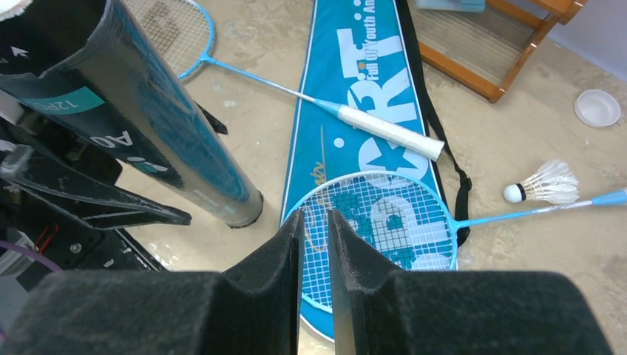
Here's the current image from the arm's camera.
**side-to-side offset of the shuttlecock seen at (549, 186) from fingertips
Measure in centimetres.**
Something like 31.9 centimetres right.

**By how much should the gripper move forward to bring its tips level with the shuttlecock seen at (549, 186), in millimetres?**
Roughly 187 millimetres.

